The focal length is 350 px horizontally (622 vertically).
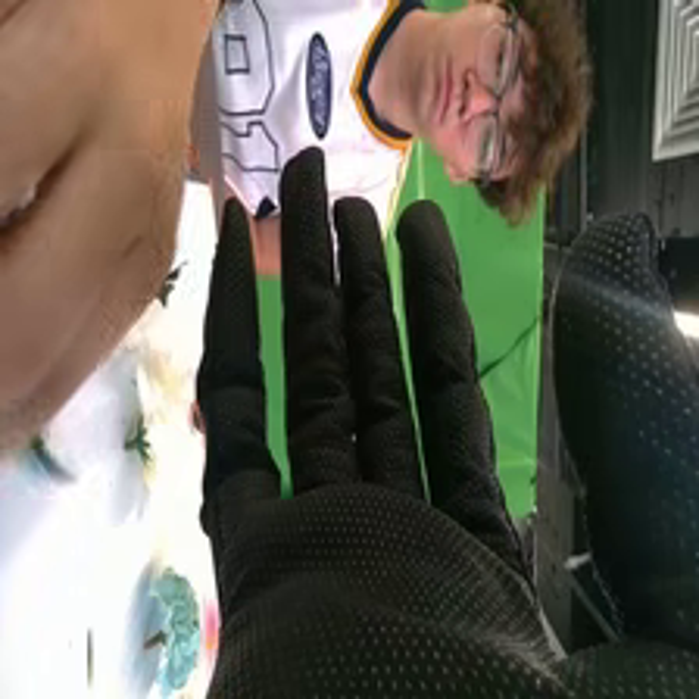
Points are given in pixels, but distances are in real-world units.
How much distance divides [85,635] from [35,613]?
3.2cm

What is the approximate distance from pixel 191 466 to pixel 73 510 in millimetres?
137

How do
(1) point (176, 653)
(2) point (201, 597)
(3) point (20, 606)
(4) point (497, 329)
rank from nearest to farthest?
(3) point (20, 606) < (1) point (176, 653) < (2) point (201, 597) < (4) point (497, 329)

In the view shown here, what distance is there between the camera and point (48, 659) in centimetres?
15.9

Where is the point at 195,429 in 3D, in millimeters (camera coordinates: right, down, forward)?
(-146, 43, 324)

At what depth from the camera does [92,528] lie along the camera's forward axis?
0.623ft

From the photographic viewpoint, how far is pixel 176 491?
0.928ft

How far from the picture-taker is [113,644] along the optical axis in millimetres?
201

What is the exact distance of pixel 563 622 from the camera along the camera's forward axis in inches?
125.36

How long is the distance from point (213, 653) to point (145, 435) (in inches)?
5.91

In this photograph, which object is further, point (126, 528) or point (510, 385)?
point (510, 385)

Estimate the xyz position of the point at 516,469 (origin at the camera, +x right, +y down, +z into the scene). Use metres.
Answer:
(0.771, 0.326, 1.656)

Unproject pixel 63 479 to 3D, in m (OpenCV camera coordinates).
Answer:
(-0.143, 0.037, 0.173)

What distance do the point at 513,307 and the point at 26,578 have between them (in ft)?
5.48

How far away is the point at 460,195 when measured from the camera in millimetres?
1476

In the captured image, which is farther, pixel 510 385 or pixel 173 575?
pixel 510 385

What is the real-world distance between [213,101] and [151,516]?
13.45 inches

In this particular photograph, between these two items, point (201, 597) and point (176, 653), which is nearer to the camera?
point (176, 653)

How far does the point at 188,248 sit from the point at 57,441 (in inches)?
7.42

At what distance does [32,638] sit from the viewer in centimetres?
15.2

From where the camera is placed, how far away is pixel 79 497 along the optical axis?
18.2 cm

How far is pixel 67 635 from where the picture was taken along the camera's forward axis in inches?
6.67

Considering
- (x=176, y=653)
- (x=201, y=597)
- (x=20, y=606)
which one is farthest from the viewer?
(x=201, y=597)
